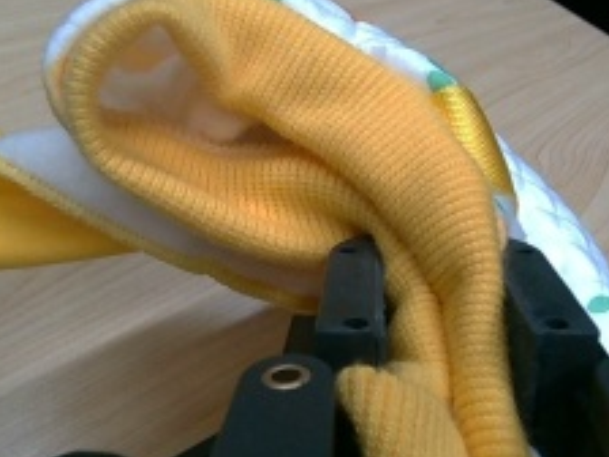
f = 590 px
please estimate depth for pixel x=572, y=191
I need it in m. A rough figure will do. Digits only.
0.31
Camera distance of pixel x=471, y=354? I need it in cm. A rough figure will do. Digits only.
8
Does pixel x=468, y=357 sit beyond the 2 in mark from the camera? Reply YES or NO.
YES.
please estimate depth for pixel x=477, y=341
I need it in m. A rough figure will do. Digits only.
0.08
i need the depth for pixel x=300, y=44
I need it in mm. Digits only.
100
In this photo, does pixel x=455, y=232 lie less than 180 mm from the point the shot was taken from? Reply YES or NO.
YES.
